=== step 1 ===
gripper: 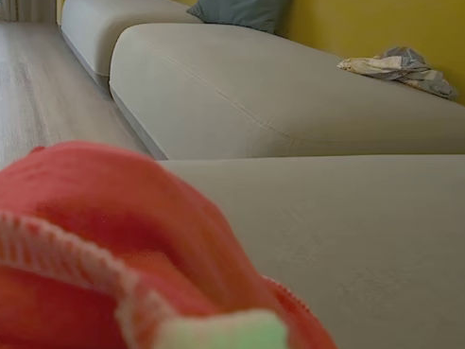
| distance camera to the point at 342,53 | 1.5 m |
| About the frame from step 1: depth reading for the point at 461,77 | 1.2 m |
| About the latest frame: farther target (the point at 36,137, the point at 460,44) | the point at 36,137 |
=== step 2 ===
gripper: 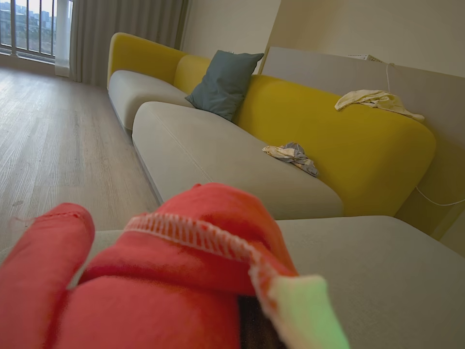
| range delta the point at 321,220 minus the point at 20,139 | -0.6 m |
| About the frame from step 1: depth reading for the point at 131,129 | 1.6 m |
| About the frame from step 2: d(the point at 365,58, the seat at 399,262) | 1.2 m |
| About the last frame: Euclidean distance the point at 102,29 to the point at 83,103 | 1.3 m |
